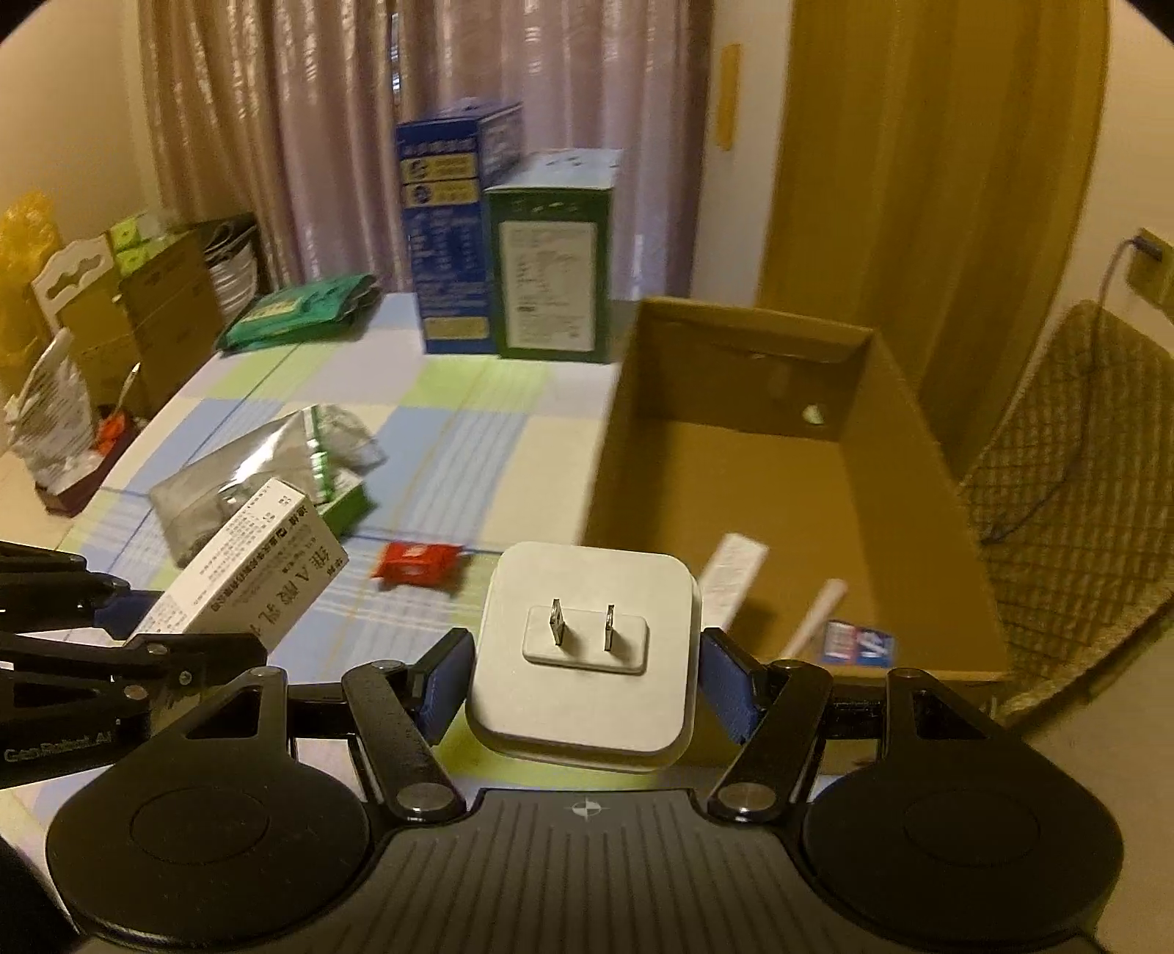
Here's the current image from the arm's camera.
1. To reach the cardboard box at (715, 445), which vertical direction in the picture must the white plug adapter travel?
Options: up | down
up
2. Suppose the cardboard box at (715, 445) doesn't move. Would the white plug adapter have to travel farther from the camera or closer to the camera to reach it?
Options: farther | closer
farther
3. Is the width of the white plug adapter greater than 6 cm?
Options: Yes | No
No
